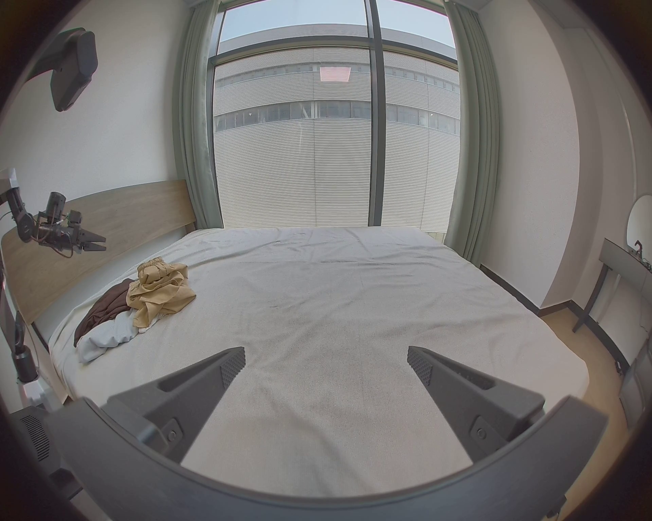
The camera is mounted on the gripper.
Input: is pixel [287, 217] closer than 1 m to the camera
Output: no
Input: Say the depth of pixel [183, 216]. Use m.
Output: approximately 1.20 m
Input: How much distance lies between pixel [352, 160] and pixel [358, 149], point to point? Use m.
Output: approximately 0.11 m
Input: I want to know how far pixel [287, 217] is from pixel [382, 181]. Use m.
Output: approximately 0.86 m
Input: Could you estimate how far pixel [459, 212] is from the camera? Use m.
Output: approximately 1.22 m
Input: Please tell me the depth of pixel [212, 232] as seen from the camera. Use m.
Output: approximately 1.28 m
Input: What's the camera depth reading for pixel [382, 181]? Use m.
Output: approximately 1.26 m
